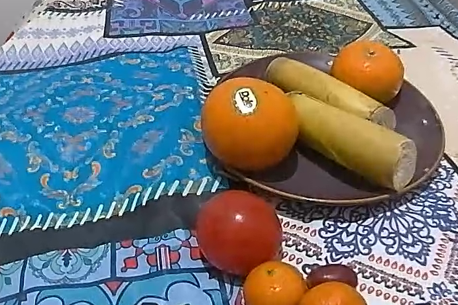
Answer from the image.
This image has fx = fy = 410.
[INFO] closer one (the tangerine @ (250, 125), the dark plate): The tangerine.
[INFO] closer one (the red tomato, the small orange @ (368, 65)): The red tomato.
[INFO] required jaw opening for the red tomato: 4.6 cm.
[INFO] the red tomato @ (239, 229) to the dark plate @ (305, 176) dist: 8.9 cm.
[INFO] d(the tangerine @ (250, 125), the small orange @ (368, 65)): 13.5 cm.
